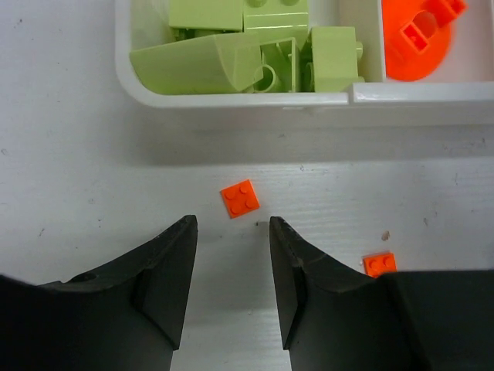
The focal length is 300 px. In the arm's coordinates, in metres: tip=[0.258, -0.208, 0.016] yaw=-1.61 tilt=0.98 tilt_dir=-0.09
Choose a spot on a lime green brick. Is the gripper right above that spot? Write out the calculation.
Lime green brick: at (221, 63)
Spot straight below the gripper: (236, 222)
Error right in the picture ≈ -0.007 m
Error up in the picture ≈ 0.051 m
Picture right, in the arm's axes = (cos(yaw), sin(yaw)) = (cos(-1.61), sin(-1.61)) = (-0.039, -0.999)
Picture up, in the arm's axes = (-sin(yaw), cos(yaw)) = (0.999, -0.039)
Move = error right * picture right + error up * picture up = -0.007 * (-0.039, -0.999) + 0.051 * (0.999, -0.039) = (0.051, 0.005) m
Goal = tip + move = (0.258, -0.208) + (0.051, 0.005) = (0.309, -0.203) m
Length of the move = sqrt(0.051^2 + 0.005^2) = 0.051 m
Lined up (within 0.02 m)? 0.051 >= 0.02, so no
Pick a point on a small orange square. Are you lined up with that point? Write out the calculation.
Small orange square: at (241, 201)
Spot straight below the gripper: (236, 222)
Error right in the picture ≈ 0.003 m
Error up in the picture ≈ 0.010 m
Picture right, in the arm's axes = (cos(yaw), sin(yaw)) = (cos(-1.61), sin(-1.61)) = (-0.039, -0.999)
Picture up, in the arm's axes = (-sin(yaw), cos(yaw)) = (0.999, -0.039)
Move = error right * picture right + error up * picture up = 0.003 * (-0.039, -0.999) + 0.010 * (0.999, -0.039) = (0.010, -0.003) m
Goal = tip + move = (0.258, -0.208) + (0.010, -0.003) = (0.268, -0.211) m
Length of the move = sqrt(0.010^2 + (-0.003)^2) = 0.010 m
Lined up (within 0.02 m)? 0.010 < 0.02, so yes
